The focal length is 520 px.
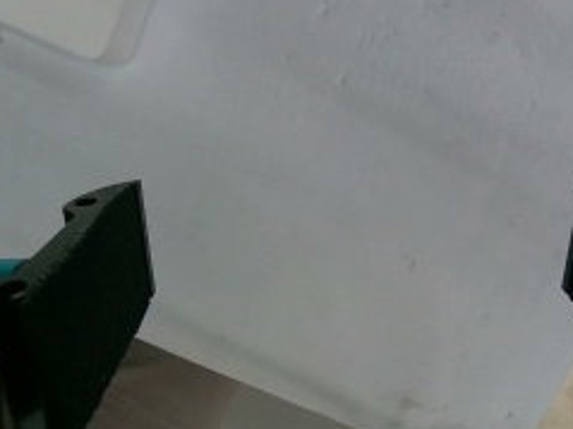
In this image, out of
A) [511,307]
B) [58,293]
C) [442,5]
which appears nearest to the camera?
[58,293]

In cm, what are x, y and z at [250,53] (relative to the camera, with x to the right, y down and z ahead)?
(-1.7, -7.8, 25.3)

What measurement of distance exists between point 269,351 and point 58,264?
0.722 feet

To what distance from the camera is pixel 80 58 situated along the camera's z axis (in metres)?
0.261

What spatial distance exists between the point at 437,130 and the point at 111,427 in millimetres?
350

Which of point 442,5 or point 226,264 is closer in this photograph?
point 442,5

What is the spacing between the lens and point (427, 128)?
0.252 m

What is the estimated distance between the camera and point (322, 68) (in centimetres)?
25.1

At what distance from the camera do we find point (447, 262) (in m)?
0.264

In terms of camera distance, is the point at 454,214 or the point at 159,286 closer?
the point at 454,214

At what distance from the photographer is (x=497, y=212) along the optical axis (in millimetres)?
257

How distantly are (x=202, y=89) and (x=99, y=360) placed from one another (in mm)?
192

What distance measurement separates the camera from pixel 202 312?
0.282 metres

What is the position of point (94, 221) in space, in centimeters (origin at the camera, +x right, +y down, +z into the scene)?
(-3.1, 0.1, 8.5)

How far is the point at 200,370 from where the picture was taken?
1.441ft

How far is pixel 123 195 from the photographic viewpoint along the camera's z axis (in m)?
0.097

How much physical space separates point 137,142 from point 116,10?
66 millimetres

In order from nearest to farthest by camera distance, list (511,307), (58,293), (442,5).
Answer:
(58,293), (442,5), (511,307)

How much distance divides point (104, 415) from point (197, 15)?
331 millimetres

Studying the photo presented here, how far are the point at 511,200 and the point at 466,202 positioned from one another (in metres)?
0.022

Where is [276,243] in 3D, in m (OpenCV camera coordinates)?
(-0.005, 0.015, 0.271)

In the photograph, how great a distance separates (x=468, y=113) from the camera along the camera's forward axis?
0.249 meters

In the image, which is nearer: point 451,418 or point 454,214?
point 454,214
